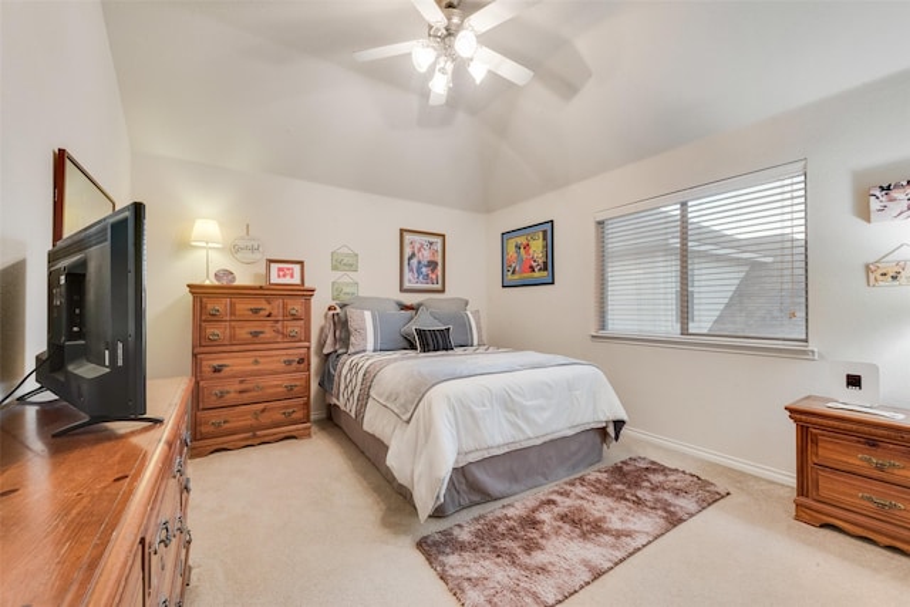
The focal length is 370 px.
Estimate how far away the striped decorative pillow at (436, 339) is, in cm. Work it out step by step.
Edges: (414, 340), (452, 339)
Actual size: about 31.7 cm
Apparent size = sqrt((452 - 414)^2 + (340 - 339)^2) = 38 px
Depth = focal length * actual size / apparent size = 370 * 31.7 / 38 = 308.7 cm
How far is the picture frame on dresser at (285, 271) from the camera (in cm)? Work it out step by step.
Edges: (266, 272), (304, 272)
Actual size: about 34.4 cm
Apparent size = 304 - 266 = 38 px
Depth = focal length * actual size / apparent size = 370 * 34.4 / 38 = 334.9 cm
